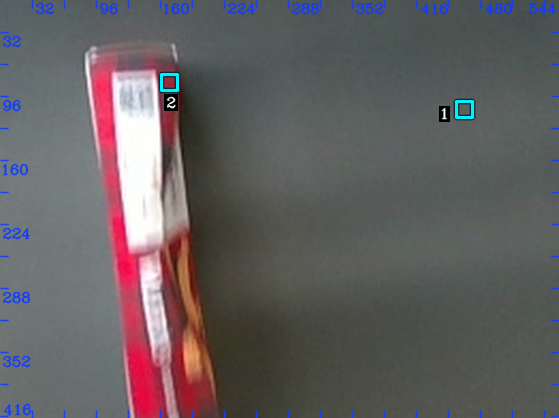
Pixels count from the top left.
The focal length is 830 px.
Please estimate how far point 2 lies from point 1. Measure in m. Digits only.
0.188
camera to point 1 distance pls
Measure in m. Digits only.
0.485
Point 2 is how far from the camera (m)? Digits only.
0.373
